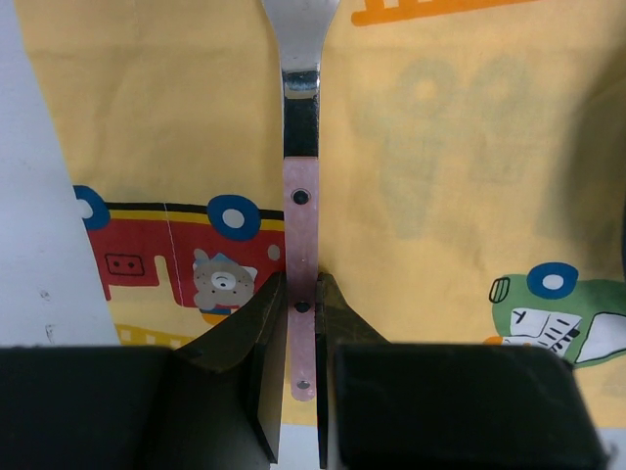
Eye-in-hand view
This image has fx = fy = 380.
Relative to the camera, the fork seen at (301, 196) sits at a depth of 125 mm.
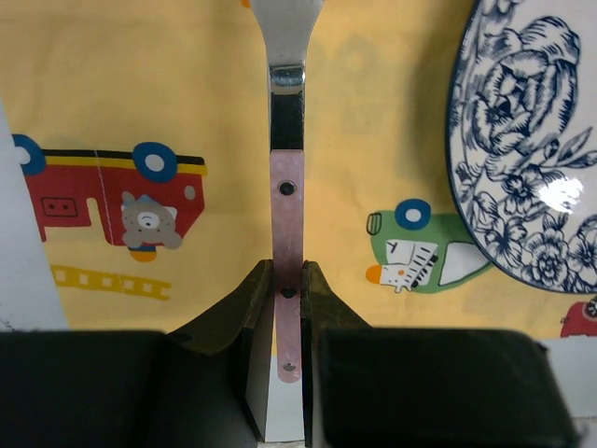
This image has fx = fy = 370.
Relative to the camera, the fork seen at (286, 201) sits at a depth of 125 mm.
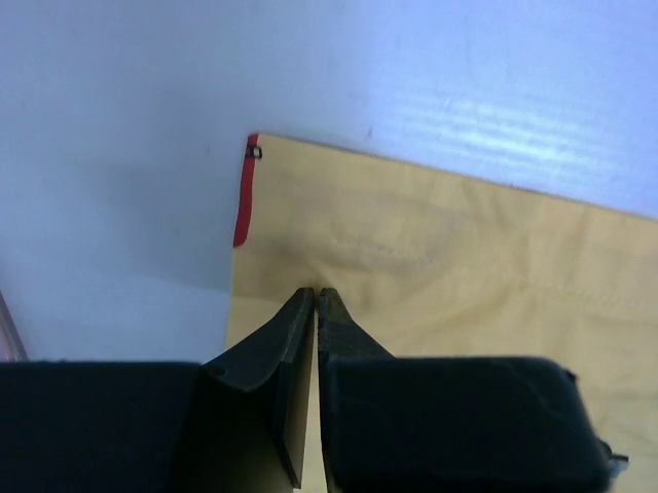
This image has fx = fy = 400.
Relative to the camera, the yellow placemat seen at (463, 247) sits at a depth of 138 mm.
